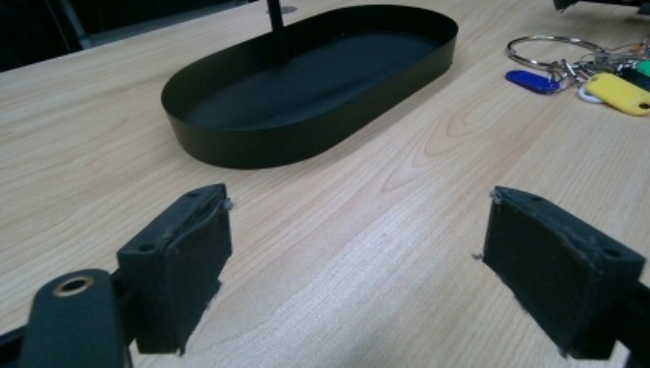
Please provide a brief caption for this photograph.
Gripper facing a dark oval tray and keyring
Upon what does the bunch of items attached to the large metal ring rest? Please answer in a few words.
On the wood-grain surface
I'm trying to figure out how much farther back the coloured tags near <618, 92> is than pixel <298, 256>. Any idea in cm? A rough figure will do.
Around 8 cm deeper.
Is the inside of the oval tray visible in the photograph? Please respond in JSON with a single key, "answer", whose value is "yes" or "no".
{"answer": "yes"}
